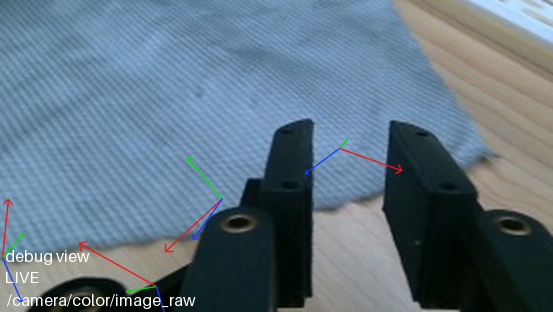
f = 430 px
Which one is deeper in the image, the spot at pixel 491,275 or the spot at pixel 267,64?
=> The spot at pixel 267,64
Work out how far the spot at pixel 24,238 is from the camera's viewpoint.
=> Approximately 153 millimetres
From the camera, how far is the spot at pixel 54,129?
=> Approximately 182 millimetres
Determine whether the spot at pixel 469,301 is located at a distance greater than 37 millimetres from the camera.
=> Yes
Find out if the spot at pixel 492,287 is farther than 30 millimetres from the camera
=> Yes
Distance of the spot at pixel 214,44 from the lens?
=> Approximately 211 millimetres
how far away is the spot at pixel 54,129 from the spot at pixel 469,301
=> Approximately 169 millimetres
